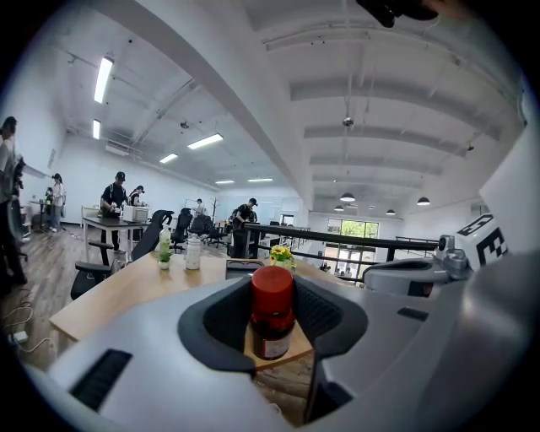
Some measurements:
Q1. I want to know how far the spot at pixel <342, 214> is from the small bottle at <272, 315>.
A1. 662.1 cm

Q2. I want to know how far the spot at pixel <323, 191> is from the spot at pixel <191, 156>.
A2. 621.6 cm

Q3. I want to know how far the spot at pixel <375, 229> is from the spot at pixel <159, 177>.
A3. 983.4 cm

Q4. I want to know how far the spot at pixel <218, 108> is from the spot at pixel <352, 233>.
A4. 689.5 cm

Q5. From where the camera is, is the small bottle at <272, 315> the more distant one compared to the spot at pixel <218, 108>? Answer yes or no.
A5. no

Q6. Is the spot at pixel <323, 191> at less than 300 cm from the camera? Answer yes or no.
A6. no

